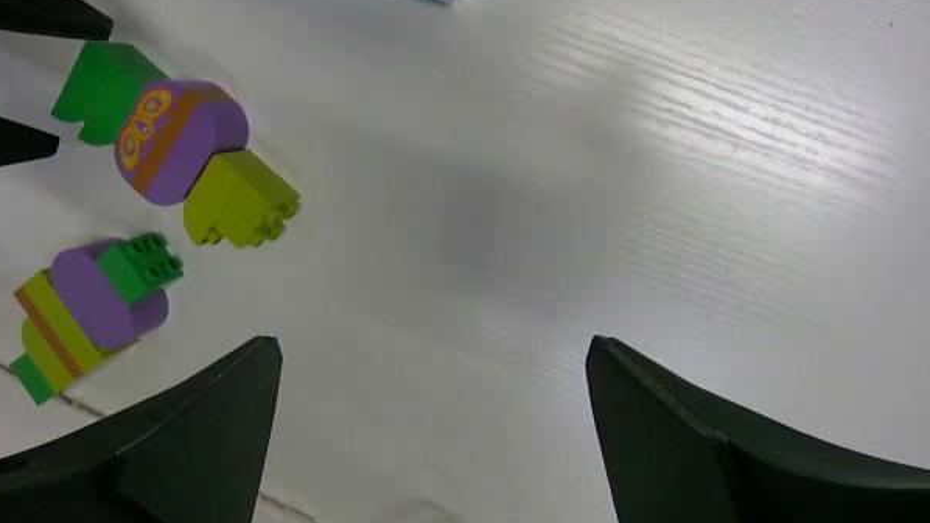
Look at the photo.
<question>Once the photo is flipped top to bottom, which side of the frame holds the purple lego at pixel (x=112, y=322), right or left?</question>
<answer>Left.</answer>
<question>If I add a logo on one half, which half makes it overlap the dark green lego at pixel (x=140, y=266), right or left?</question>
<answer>Left.</answer>
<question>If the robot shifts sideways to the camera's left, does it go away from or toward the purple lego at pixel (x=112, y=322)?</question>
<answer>Toward.</answer>
